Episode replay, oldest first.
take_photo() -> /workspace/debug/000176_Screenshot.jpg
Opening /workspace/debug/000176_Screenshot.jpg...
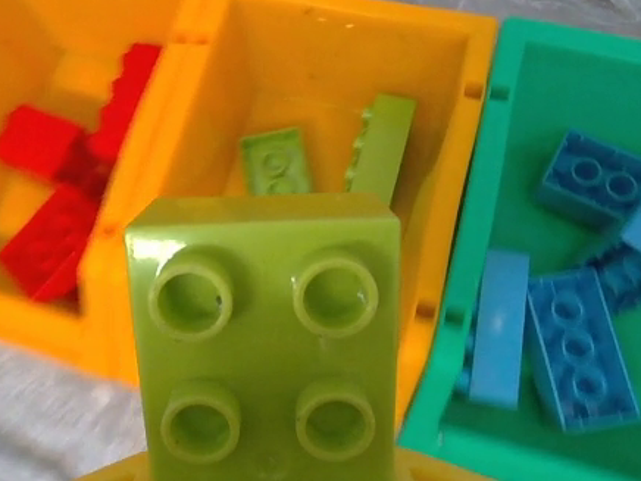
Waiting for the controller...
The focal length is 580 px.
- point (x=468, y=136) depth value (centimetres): 22
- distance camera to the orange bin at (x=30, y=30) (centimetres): 29
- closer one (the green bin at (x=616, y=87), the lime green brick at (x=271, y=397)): lime green brick
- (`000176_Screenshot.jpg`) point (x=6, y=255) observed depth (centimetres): 25
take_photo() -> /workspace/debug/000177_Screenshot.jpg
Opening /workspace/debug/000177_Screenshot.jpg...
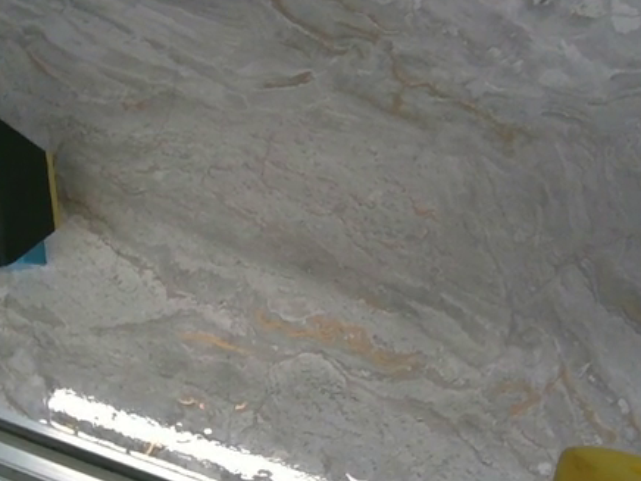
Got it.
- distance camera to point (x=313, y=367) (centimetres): 26
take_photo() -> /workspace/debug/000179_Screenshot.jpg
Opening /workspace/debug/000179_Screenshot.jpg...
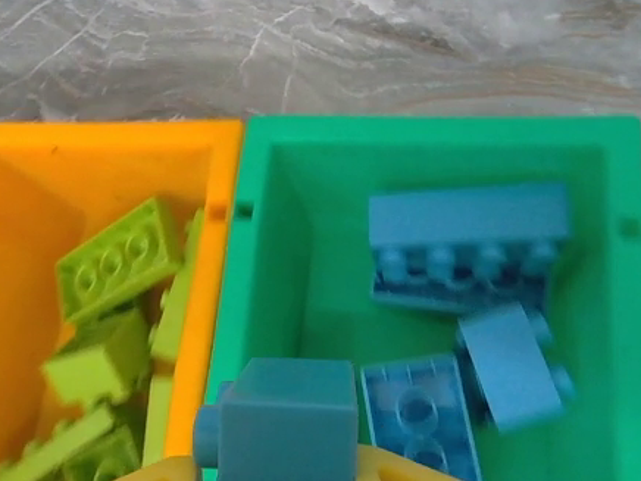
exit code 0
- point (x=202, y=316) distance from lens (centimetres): 18
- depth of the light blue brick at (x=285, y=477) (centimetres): 7
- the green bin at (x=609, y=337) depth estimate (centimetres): 16
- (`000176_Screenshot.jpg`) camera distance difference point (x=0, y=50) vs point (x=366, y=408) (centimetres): 21
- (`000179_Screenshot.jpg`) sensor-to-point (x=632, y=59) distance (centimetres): 26
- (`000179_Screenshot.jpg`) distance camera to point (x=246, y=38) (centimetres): 31
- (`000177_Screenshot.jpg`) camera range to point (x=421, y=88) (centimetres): 27
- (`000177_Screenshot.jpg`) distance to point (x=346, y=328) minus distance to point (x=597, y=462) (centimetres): 18
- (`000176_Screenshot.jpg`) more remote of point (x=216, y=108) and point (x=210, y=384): point (x=216, y=108)
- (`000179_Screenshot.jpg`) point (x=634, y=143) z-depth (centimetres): 17
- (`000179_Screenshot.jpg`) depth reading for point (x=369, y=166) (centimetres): 20
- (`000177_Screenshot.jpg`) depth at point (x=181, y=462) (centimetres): 27
